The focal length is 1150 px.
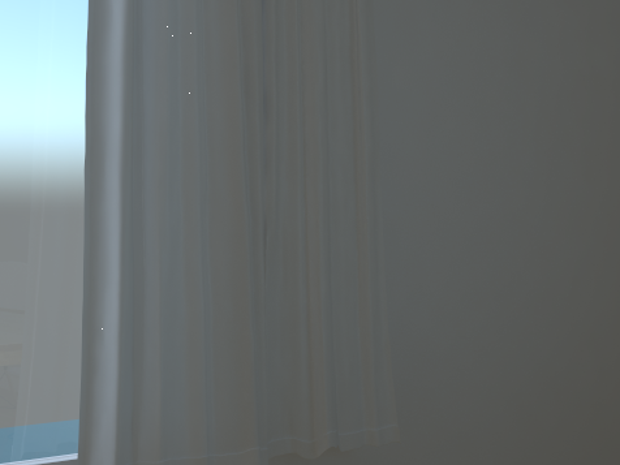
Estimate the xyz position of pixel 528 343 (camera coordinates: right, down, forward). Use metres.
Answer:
(0.58, 0.29, 3.14)

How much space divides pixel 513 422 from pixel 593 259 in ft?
1.75

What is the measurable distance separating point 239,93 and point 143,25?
245 millimetres

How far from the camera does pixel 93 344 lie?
7.54 ft

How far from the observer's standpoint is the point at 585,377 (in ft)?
10.8

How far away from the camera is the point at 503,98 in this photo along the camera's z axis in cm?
309

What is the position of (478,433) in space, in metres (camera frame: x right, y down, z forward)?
(0.43, 0.50, 3.02)

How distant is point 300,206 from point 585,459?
49.1 inches

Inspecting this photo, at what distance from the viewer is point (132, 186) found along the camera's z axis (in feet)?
7.57

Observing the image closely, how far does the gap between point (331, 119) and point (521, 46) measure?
0.76 metres

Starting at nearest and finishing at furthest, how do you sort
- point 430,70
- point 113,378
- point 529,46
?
point 113,378 → point 430,70 → point 529,46

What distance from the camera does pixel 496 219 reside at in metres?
3.07

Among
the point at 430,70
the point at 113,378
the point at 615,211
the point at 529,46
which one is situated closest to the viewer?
the point at 113,378

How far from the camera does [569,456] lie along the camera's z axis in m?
3.24

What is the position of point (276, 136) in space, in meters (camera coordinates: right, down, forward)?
(-0.07, -0.21, 2.51)

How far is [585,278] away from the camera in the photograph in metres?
3.29

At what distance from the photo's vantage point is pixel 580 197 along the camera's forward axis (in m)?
3.28

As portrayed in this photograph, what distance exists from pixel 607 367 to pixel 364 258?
1.02 metres

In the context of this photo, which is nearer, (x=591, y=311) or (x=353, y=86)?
(x=353, y=86)

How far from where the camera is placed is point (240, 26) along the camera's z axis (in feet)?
8.05

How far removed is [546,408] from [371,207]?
0.86 meters

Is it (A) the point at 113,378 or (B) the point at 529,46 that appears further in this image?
(B) the point at 529,46

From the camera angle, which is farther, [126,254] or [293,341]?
[293,341]
